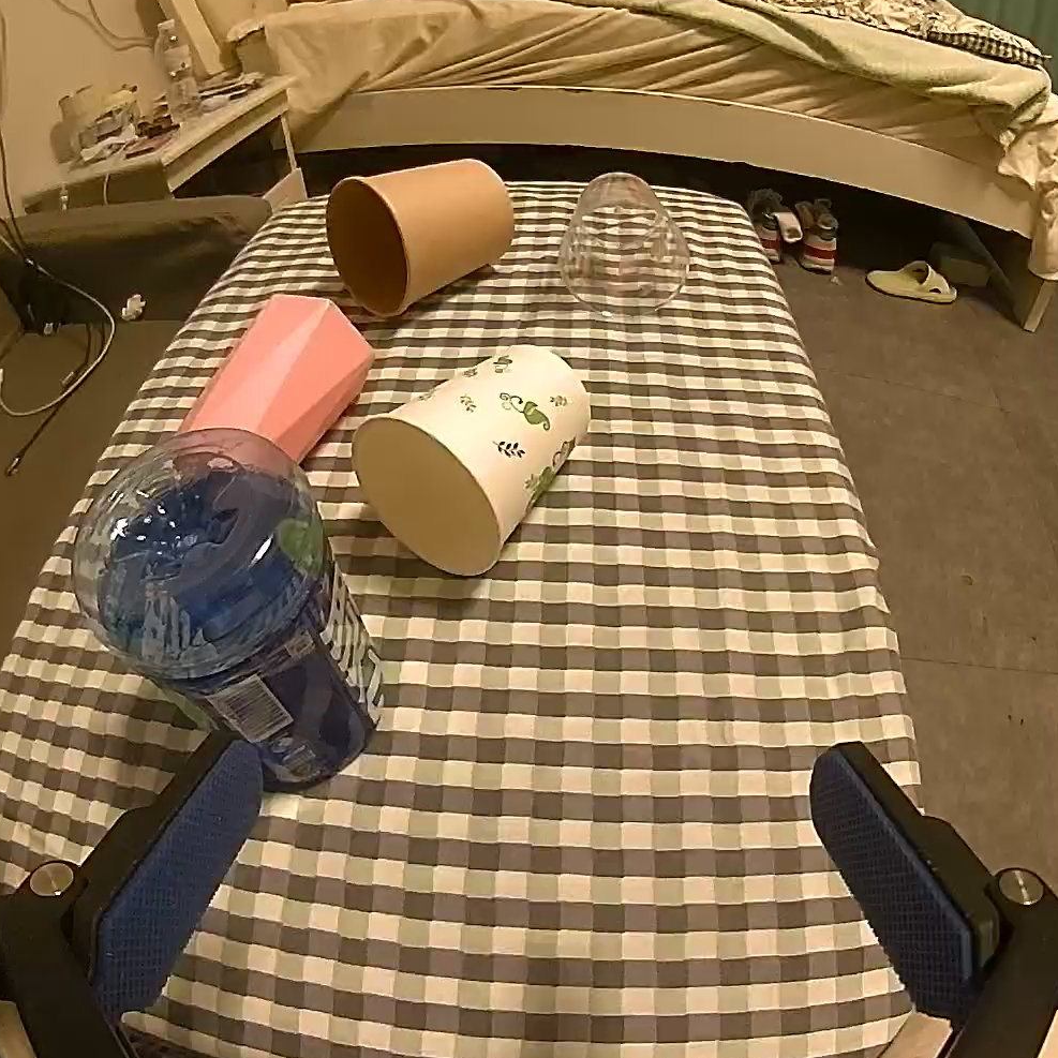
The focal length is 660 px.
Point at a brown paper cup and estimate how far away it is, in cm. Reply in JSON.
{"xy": [422, 233], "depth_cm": 32.1}
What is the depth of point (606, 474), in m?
0.29
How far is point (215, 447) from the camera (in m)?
0.17
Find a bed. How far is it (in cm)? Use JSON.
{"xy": [645, 46], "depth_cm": 101.5}
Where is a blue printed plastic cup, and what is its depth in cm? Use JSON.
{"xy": [238, 614], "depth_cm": 14.5}
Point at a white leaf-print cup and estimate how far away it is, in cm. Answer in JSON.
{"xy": [474, 472], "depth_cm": 21.5}
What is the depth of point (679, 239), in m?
0.42
